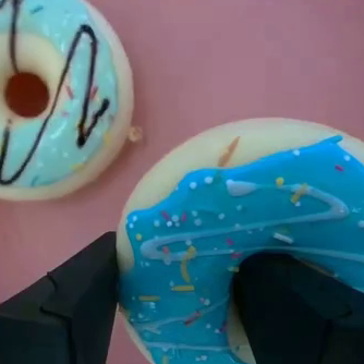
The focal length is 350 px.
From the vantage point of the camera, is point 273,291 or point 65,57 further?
point 65,57

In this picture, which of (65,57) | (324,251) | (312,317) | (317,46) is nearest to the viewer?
(312,317)

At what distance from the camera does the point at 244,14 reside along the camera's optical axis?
0.469ft

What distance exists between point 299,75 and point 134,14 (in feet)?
0.233

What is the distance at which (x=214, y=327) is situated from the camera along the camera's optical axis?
0.093 metres

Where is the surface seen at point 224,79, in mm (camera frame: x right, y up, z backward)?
(17, 42, -147)

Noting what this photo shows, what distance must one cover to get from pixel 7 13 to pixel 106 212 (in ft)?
0.274

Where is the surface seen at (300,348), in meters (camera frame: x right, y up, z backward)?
(0.022, -0.031, -0.068)

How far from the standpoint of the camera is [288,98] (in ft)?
0.476

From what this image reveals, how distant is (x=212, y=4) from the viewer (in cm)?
14.3

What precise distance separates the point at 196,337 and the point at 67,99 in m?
0.089

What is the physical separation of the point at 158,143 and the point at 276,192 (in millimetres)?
80

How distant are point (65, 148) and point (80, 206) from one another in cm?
3.5

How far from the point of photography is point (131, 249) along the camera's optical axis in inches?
3.32

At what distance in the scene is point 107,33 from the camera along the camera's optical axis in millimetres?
123

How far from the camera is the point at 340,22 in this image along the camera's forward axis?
0.471ft

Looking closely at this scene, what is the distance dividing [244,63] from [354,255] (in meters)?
0.090

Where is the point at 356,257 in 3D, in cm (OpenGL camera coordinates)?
(4.0, -1.7, -8.5)

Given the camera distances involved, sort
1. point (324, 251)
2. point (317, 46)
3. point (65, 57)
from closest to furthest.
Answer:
point (324, 251) < point (65, 57) < point (317, 46)

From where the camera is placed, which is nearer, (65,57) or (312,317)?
(312,317)

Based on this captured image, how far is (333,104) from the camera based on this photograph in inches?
5.64

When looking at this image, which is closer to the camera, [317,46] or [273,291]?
[273,291]

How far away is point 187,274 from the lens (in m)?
0.086
